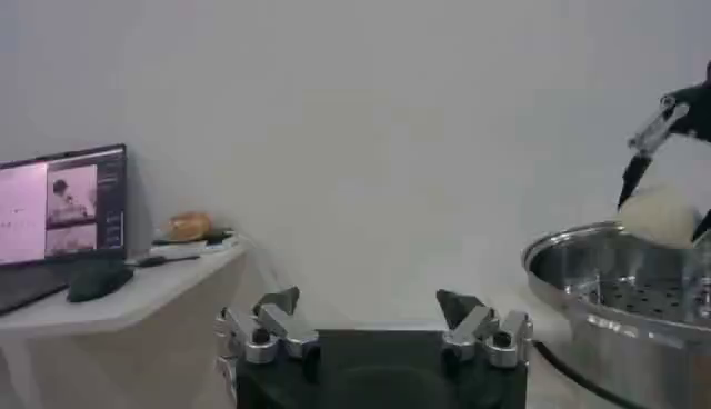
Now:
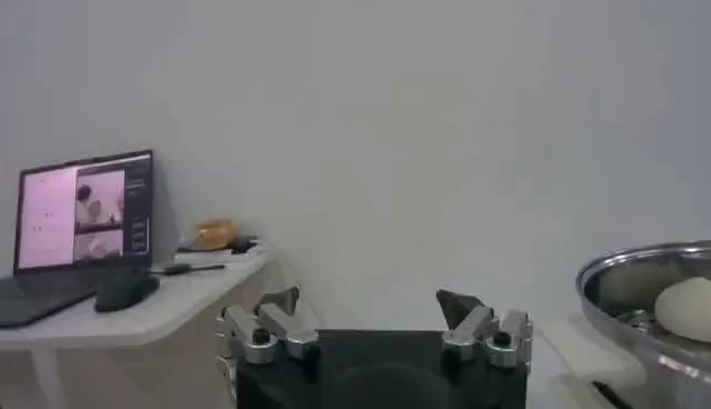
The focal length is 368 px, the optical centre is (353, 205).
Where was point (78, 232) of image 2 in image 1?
[49, 227]
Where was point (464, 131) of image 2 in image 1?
[431, 123]
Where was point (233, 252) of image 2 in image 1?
[208, 243]
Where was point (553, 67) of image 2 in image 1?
[513, 61]
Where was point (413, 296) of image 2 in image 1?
[385, 282]
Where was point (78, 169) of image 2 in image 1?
[48, 164]
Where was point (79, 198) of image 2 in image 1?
[54, 192]
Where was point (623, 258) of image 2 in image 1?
[567, 236]
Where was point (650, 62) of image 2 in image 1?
[599, 57]
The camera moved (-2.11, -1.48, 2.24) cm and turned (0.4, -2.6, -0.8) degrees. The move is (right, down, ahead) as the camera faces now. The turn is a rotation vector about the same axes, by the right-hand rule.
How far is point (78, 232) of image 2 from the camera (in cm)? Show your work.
Same point in image 1: (49, 227)
Lens distortion: small
Corrected for the turn = (49, 227) rotated by (-0.4, 2.6, 0.8) degrees = (76, 225)
Shift in y = 225 - 232 = -7 px, too small to triangulate
Estimated depth ~ 81.3 cm
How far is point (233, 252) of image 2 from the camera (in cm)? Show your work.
Same point in image 1: (208, 243)
Lens distortion: small
Corrected for the turn = (208, 243) rotated by (-0.4, 2.6, 0.8) degrees = (226, 243)
Shift in y = 243 - 252 = -9 px, too small to triangulate
Estimated depth ~ 71.0 cm
